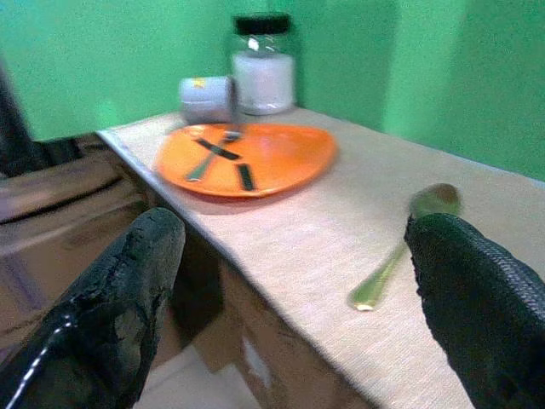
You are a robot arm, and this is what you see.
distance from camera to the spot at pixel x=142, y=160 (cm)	45.2
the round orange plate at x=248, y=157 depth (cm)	43.8
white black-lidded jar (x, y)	x=261, y=75
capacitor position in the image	No capacitor in this image
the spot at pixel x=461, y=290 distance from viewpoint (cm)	7.5
